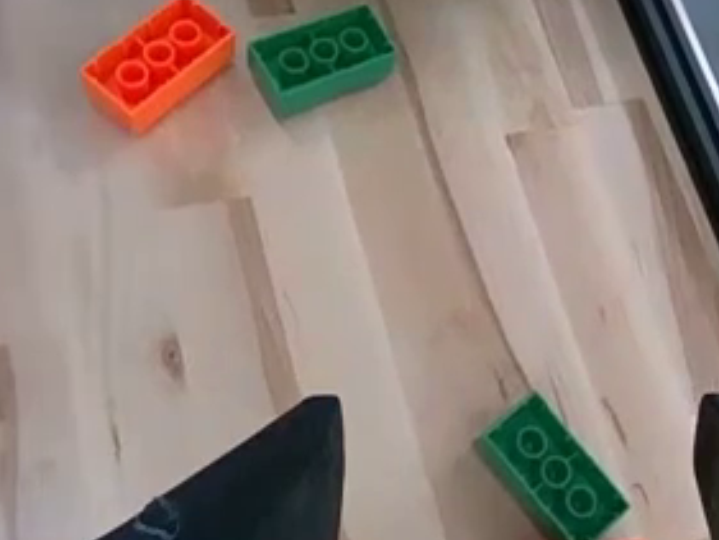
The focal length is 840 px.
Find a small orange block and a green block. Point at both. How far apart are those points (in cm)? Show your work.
Small orange block: at (167, 57), depth ≈ 37.8 cm
Green block: at (543, 464), depth ≈ 35.1 cm
Offset in the image plane ≈ 24.6 cm
Depth offset = 37.8 - 35.1 = 2.7 cm
Distance = sqrt(offset in the image plane^2 + depth offset^2) = sqrt(24.6^2 + 2.7^2) = 24.7 cm
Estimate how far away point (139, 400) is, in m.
0.34
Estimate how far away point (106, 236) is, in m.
0.36
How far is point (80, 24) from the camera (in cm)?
39.1
